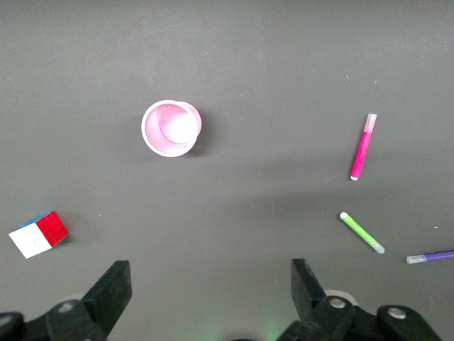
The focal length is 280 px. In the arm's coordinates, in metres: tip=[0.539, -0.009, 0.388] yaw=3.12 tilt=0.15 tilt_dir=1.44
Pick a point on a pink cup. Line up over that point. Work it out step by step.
Pink cup: at (171, 122)
Spot straight below the gripper: (227, 158)
Gap right in the picture ≈ -0.104 m
Gap up in the picture ≈ 0.074 m
Picture right, in the arm's axes = (cos(yaw), sin(yaw)) = (cos(3.12), sin(3.12)) = (-1.000, 0.022)
Picture up, in the arm's axes = (-sin(yaw), cos(yaw)) = (-0.022, -1.000)
Move = gap right × picture right + gap up × picture up = -0.104 × (-1.000, 0.022) + 0.074 × (-0.022, -1.000) = (0.102, -0.076) m
Goal = tip + move = (0.539, -0.009) + (0.102, -0.076) = (0.641, -0.085) m
Length of the move = √(0.102² + (-0.076)²) = 0.127 m
Lined up before moving (within 0.02 m)? 0.127 ≥ 0.02, so no
